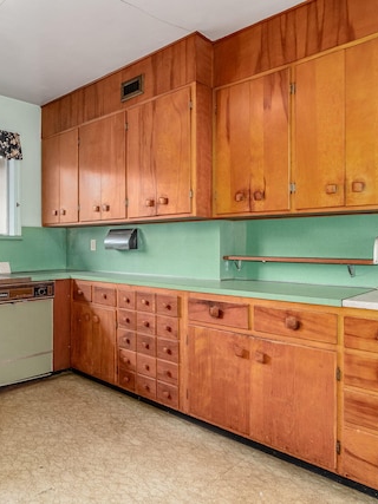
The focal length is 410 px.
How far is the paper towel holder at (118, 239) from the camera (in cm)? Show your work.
Opposite edges: (104, 240), (137, 239)
Actual size: about 30.5 cm
Apparent size = sqrt((137 - 104)^2 + (240 - 239)^2) = 33 px
Distance = focal length * actual size / apparent size = 410 * 30.5 / 33 = 378.9 cm
